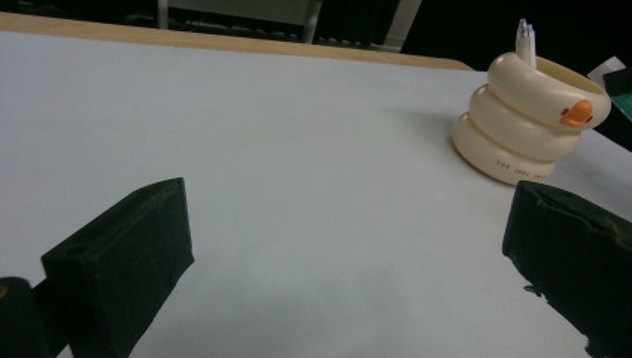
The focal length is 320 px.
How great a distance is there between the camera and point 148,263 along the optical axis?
6.7 cm

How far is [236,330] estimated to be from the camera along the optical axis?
0.473 ft

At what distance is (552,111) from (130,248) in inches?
12.06

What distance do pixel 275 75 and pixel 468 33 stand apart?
109.6cm

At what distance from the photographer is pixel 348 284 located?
0.178 m

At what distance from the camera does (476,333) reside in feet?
0.584

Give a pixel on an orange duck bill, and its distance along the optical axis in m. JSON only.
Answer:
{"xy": [577, 115], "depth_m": 0.250}

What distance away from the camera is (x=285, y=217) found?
20.2 centimetres

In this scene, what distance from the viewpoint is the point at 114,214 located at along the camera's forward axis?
2.56 inches

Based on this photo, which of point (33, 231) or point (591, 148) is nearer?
point (33, 231)

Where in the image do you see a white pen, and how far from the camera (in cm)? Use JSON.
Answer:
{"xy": [526, 39], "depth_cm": 28.3}

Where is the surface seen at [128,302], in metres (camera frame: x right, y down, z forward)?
(-0.035, 0.023, 0.061)

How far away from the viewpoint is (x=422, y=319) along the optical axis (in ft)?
0.574

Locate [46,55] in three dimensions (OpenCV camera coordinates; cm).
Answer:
(-21.6, -9.9, 25.8)

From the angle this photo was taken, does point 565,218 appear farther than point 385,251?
No

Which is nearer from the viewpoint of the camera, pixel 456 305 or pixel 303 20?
pixel 456 305

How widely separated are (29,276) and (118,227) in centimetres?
11.5

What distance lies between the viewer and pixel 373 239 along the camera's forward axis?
0.683 feet

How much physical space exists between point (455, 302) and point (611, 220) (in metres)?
0.140
